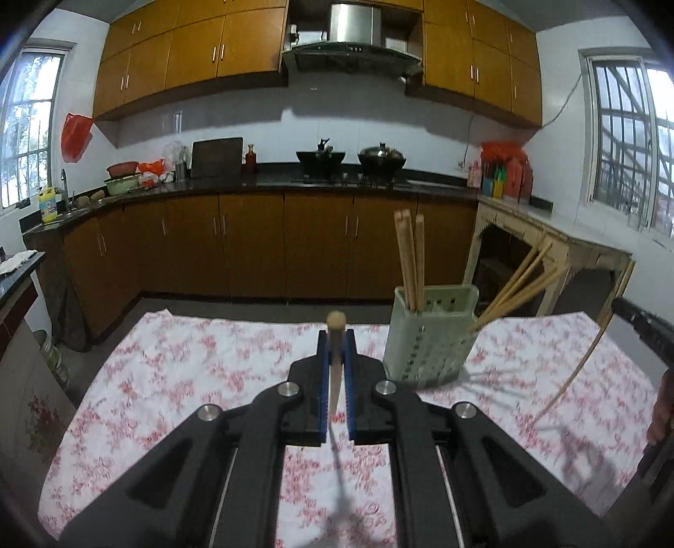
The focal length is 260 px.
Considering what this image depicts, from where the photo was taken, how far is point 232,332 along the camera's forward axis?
0.440 m

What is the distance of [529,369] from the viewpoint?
37.1 centimetres

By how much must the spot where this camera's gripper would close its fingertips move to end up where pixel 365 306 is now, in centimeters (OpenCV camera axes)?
(18.9, 16.9, 155.2)

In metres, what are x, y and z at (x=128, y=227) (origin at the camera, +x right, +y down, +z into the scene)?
(-1.404, -0.320, 1.307)

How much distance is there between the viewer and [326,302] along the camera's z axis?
1690mm

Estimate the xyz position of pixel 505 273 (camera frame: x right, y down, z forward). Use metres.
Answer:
(0.932, -0.011, 1.214)

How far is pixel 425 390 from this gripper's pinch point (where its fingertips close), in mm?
291

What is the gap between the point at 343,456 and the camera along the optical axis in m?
0.251

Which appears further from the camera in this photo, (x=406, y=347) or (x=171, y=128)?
(x=171, y=128)

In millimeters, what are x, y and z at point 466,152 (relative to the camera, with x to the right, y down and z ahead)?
(1081, -1022, 1785)

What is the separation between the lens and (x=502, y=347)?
433 millimetres

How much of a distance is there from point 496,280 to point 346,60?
161.2 cm

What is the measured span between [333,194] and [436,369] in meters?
1.185

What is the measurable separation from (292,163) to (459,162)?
1345 mm

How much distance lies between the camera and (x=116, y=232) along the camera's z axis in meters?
1.204

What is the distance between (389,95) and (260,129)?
100.3cm

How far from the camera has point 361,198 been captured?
1.378 metres

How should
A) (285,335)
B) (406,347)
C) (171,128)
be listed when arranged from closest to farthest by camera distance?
(406,347) → (285,335) → (171,128)

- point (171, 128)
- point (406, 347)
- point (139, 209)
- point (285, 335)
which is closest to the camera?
point (406, 347)

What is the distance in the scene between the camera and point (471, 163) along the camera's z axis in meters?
1.829

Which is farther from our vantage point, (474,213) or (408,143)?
(408,143)

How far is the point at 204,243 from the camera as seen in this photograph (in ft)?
4.642

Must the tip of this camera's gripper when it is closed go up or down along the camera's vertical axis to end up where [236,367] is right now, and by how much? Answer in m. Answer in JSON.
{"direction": "down", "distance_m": 0.110}

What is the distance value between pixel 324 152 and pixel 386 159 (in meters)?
0.379

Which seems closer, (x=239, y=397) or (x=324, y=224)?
(x=239, y=397)

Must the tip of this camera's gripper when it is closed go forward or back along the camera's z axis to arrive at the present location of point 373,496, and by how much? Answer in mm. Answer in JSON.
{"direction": "forward", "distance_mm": 72}

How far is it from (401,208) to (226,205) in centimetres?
99.1
